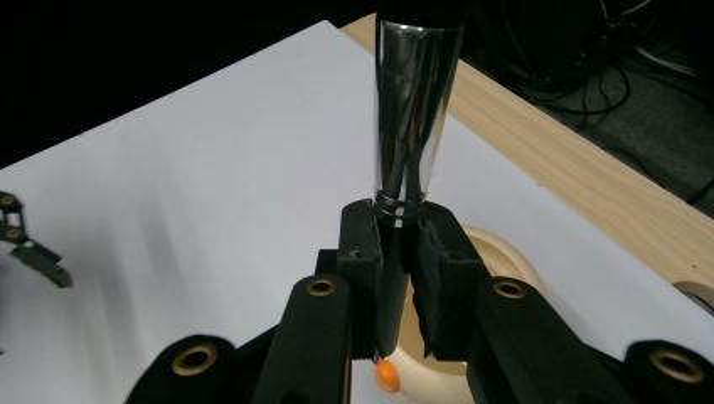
Give the depth of the shiny metal handle at <416, 118> relative to the camera. (Unit: metres)
I'd estimate 0.077 m.
Say the depth of pixel <462, 349>. (Unit: metres)
I'd say 0.078 m.
I want to know how far pixel <667, 325> is from the camera. (Unit: metres)
I'd estimate 0.257 m.
How far is pixel <588, 34> from me, looking through this camera in metres?
1.248 m.
Are the camera and pixel <433, 388> separated by more than 0.35 m?
No
Depth to pixel <436, 288>, please. (Unit: metres)
0.077 m from the camera.
